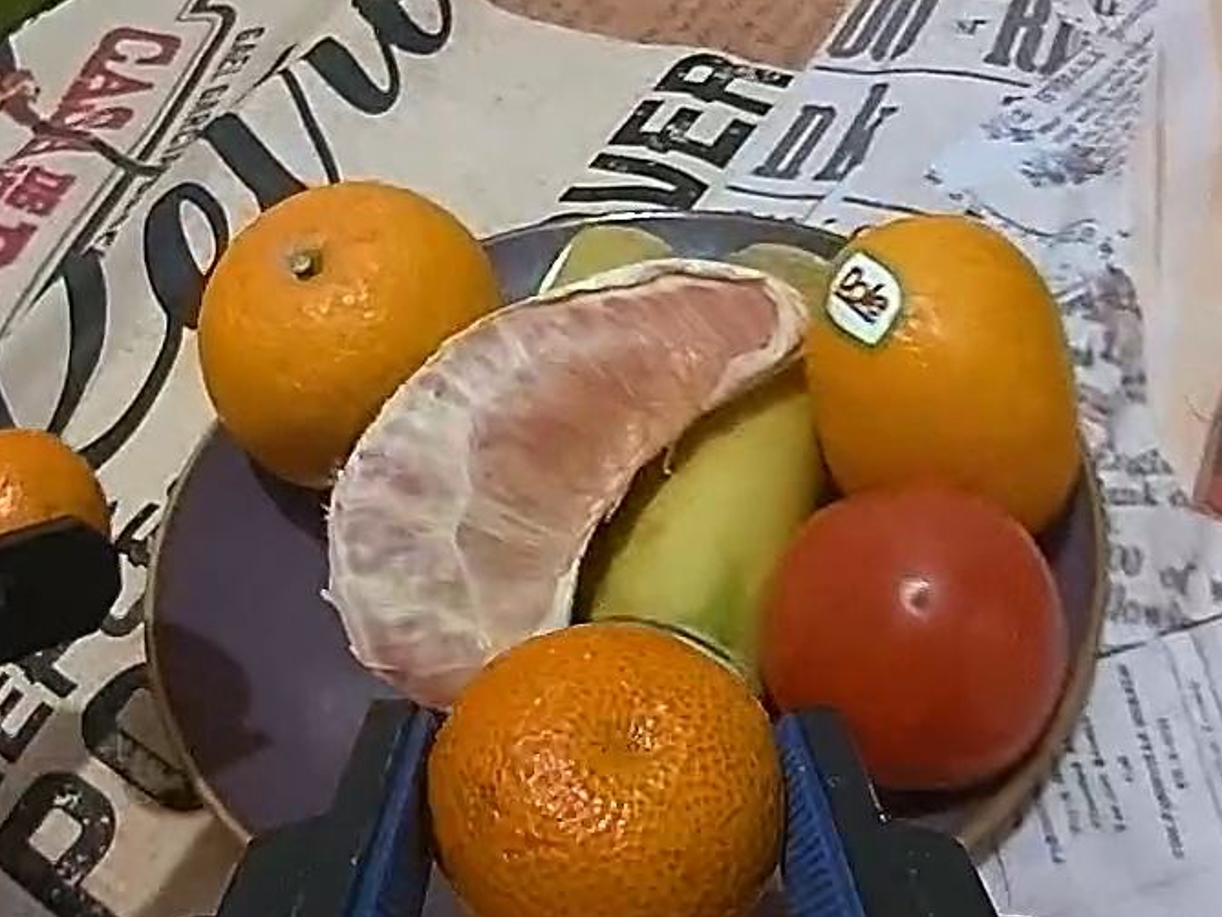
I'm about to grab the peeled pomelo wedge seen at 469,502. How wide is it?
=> Around 4.1 cm
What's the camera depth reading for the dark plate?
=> Around 21.4 cm
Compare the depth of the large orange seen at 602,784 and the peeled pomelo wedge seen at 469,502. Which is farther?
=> The peeled pomelo wedge
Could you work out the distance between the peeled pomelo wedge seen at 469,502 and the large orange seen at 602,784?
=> Around 8.4 cm
